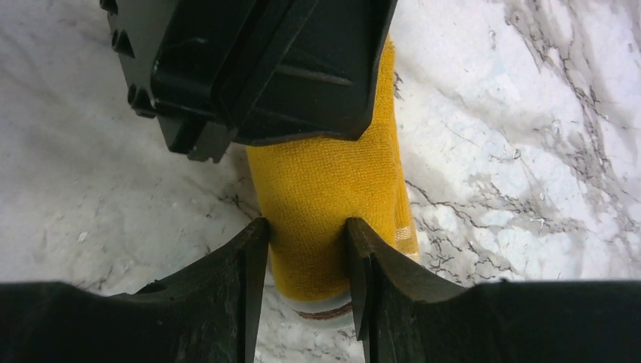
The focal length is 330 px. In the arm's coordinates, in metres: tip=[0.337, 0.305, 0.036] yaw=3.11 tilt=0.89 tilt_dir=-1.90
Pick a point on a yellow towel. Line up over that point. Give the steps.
Yellow towel: at (328, 181)
Going straight down, the gripper lands at: (308, 224)
Error right in the image ≈ 0.004 m
Error up in the image ≈ 0.020 m
Image right, in the arm's axes = (cos(yaw), sin(yaw)) = (cos(3.11), sin(3.11)) = (-1.000, 0.032)
Image up, in the arm's axes = (-sin(yaw), cos(yaw)) = (-0.032, -1.000)
Move = error right × image right + error up × image up = 0.004 × (-1.000, 0.032) + 0.020 × (-0.032, -1.000) = (-0.005, -0.020) m
New position = tip + move = (0.337, 0.305) + (-0.005, -0.020) = (0.332, 0.285) m
Distance to move = √((-0.005)² + (-0.020)²) = 0.021 m
Already lined up (within 0.02 m)? 0.021 ≥ 0.02, so no
